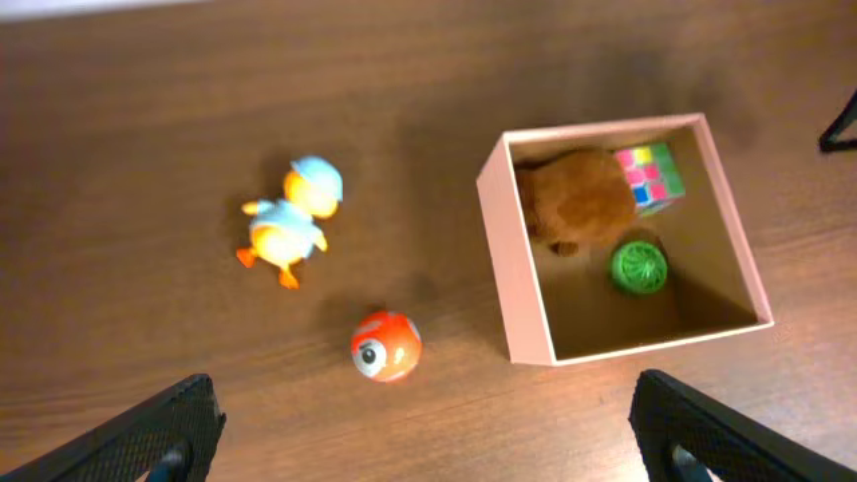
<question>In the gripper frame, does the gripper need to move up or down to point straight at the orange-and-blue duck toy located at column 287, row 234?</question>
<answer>down</answer>
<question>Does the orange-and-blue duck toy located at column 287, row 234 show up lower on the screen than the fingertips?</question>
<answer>no</answer>
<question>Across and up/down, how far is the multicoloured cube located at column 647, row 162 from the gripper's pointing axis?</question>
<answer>right 8.3 in, down 1.7 in</answer>
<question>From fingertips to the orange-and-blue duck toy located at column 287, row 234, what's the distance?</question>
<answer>about 12.4 in</answer>
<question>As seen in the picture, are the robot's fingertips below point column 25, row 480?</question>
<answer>no</answer>
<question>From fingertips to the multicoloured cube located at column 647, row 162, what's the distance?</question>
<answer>about 15.8 in</answer>
